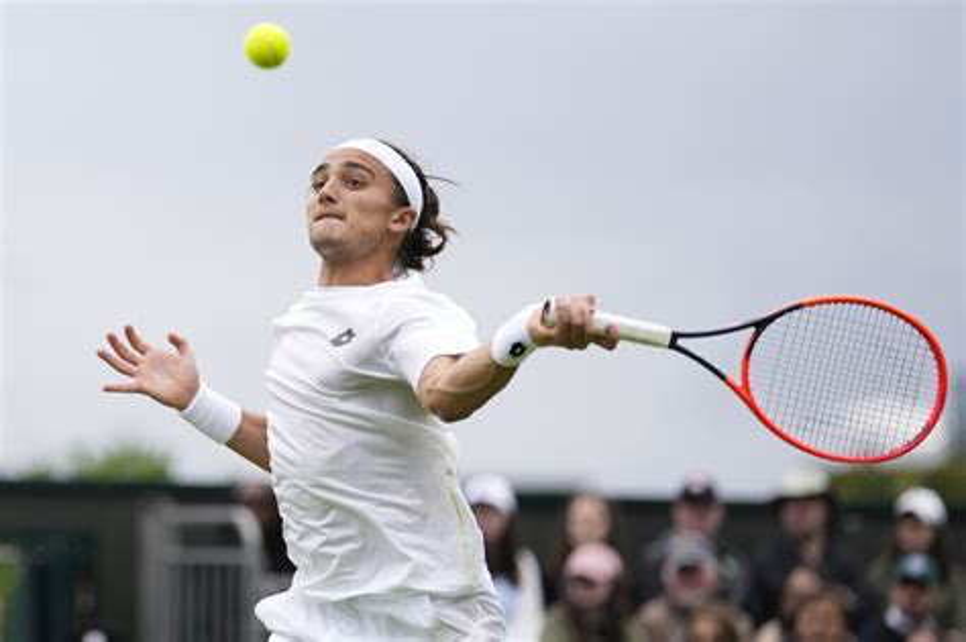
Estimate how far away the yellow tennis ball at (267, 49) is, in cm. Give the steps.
Endpoints: (243, 46), (291, 46)
True span ≈ 18.4 cm
Span in pixels = 291 − 243 = 48 px
Focal length ≈ 2150 px
Distance from the camera = focal length × true span / span in pixels = 2150 × 18.4 / 48 = 824.2 cm
